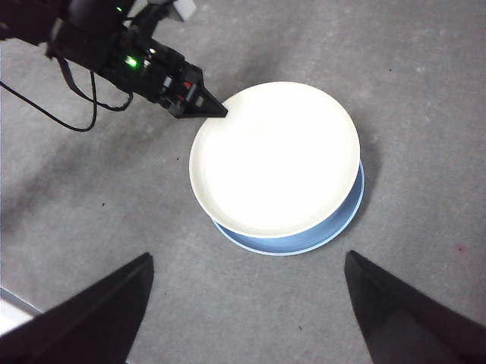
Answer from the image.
Input: Measure the width of the white plate located at <275, 156> from the image. I need it in millimetres. Reply in plain English.
Output: The true width of the white plate located at <275, 156> is 196 mm.
Input: Give me the range from the camera to the blue plate located at <334, 220>. I need it in millimetres. Reply in plain English.
Output: The estimated depth of the blue plate located at <334, 220> from the camera is 394 mm.
Input: what is distance of the white plate located at <275, 156> to the camera
I need it in millimetres. Reply in plain English.
Output: The white plate located at <275, 156> has a depth from the camera of 422 mm.
